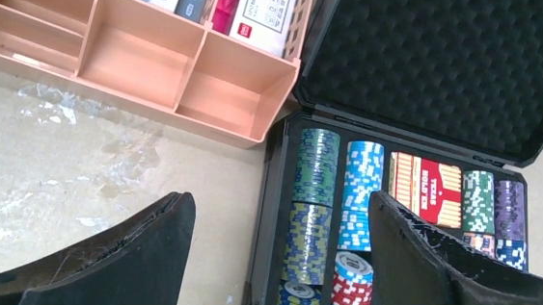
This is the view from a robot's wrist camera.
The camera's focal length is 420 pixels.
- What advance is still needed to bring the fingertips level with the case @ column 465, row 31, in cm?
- About 27.8 cm, forward only.
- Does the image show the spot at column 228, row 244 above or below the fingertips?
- In the image, the spot at column 228, row 244 is below the fingertips.
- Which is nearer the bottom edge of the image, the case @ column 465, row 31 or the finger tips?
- The finger tips are nearer the bottom of the image than the case @ column 465, row 31.
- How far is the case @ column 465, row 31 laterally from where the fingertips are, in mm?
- That's 175 mm to the right.
